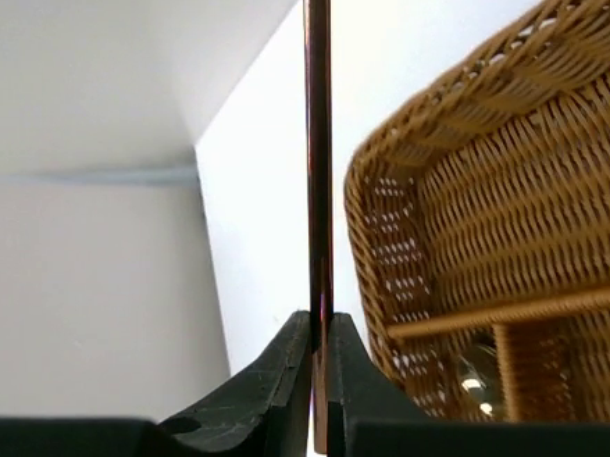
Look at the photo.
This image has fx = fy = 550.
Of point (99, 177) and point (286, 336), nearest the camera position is point (286, 336).
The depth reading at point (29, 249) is 28.7 in.
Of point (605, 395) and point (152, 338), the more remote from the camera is point (152, 338).
